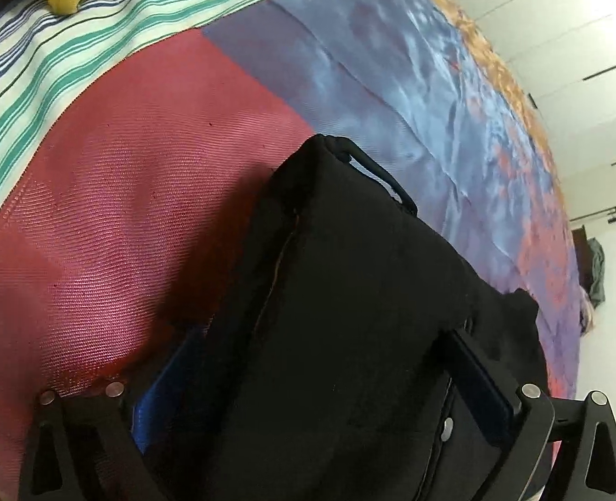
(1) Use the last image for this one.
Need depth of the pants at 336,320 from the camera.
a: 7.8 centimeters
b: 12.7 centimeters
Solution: a
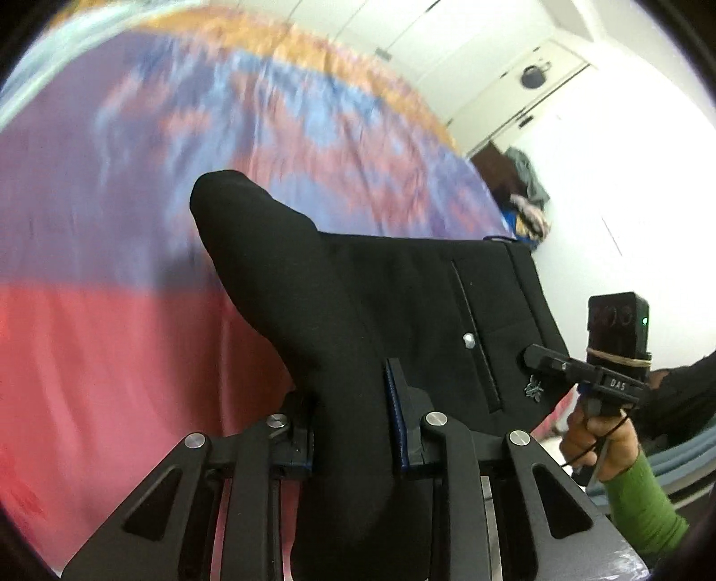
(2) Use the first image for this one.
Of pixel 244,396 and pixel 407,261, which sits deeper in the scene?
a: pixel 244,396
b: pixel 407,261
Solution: b
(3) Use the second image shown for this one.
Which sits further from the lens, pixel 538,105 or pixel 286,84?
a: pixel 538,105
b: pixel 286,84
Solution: a
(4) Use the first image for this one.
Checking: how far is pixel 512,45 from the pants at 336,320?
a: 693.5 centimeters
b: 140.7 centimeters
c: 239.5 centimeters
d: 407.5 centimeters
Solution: c
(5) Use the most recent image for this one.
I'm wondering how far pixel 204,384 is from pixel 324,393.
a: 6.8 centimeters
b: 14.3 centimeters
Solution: b
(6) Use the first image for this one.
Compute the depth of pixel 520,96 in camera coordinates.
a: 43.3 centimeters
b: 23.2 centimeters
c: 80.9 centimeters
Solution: c
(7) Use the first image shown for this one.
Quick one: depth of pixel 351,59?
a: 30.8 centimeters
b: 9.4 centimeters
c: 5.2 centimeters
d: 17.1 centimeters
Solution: d
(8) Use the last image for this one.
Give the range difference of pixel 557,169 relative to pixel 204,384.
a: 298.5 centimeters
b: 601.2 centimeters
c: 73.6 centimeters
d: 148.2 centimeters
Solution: d
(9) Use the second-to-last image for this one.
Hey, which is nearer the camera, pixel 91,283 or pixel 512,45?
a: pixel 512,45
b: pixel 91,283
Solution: b
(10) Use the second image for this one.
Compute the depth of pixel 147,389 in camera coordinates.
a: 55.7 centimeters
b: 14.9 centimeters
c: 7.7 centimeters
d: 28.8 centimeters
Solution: b
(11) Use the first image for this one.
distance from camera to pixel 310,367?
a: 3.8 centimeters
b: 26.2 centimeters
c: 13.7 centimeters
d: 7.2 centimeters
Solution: d
